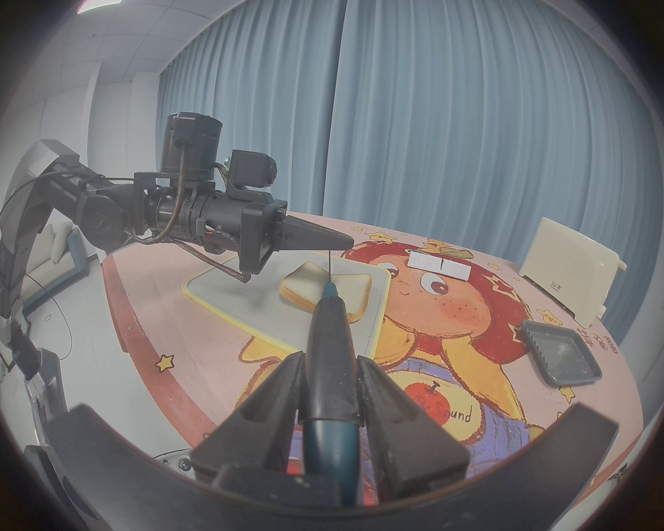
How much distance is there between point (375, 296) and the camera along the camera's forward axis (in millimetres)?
224

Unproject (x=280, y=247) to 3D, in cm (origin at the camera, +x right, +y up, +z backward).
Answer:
(-4.9, 1.7, -16.7)

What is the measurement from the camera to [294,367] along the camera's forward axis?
0.075 m

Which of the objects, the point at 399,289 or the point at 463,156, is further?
the point at 463,156

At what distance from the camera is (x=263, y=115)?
1024 mm

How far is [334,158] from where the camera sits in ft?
3.056

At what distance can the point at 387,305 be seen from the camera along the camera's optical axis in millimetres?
213

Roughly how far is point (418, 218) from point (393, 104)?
669mm

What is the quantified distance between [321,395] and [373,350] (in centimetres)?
10.0

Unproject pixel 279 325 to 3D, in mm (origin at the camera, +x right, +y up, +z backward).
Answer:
(-51, -59, -168)

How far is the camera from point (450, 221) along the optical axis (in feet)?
2.828

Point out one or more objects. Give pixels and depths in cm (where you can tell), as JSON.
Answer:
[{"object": "dark tray", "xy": [560, 353]}, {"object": "board", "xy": [236, 305], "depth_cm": 18.6}, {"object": "toaster", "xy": [570, 266]}]

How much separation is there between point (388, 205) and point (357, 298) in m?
0.915

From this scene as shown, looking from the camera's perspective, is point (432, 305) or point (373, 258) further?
point (373, 258)

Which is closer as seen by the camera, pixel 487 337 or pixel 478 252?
pixel 487 337

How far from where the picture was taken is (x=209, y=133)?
0.116 meters

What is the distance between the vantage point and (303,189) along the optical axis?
1092 mm
